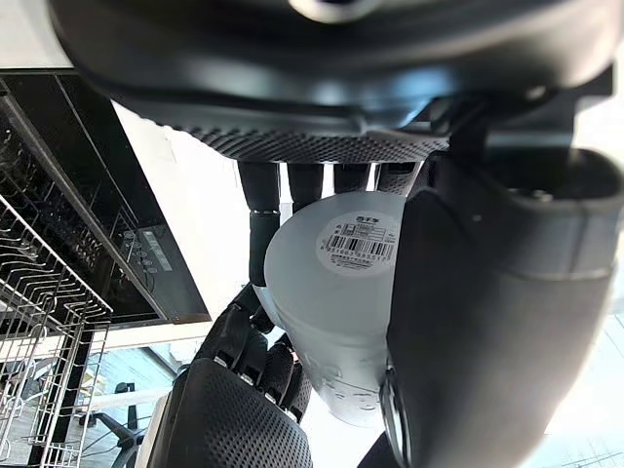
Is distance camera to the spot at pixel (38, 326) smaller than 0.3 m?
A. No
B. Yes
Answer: A
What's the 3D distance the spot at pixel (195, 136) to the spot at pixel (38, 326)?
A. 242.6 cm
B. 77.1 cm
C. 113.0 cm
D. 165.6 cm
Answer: B
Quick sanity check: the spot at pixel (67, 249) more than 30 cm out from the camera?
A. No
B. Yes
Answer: B
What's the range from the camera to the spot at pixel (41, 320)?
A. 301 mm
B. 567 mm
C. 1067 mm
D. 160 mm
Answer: B
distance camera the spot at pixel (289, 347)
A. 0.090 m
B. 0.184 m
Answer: B
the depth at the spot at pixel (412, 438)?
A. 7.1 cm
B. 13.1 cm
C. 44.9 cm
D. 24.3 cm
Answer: A
